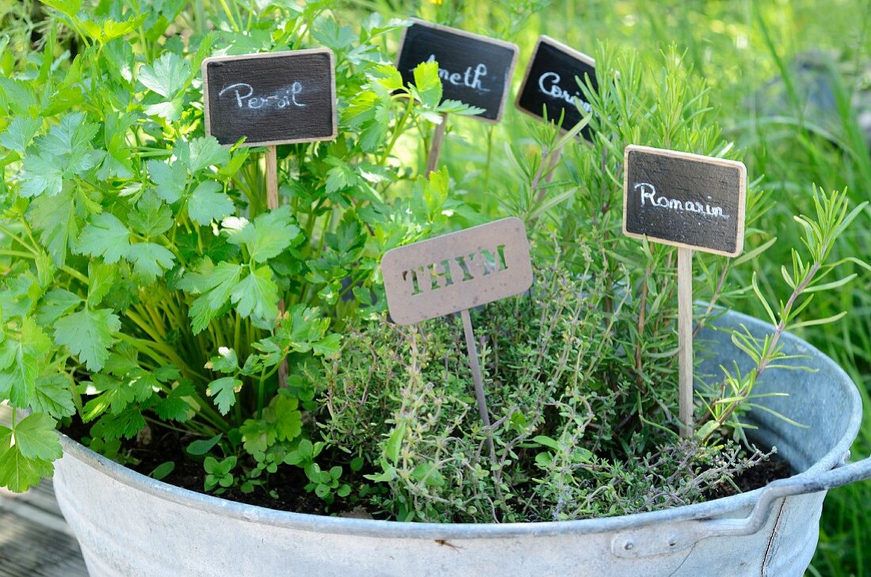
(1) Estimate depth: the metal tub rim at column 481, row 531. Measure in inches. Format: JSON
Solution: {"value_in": 30.2}
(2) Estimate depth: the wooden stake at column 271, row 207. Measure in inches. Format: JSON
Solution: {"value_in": 37.5}
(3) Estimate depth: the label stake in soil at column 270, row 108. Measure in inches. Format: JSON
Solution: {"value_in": 36.6}
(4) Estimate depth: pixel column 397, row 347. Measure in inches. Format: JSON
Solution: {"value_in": 36.4}
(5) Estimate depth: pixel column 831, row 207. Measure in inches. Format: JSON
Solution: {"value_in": 34.4}
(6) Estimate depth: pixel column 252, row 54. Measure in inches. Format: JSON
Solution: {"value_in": 36.0}
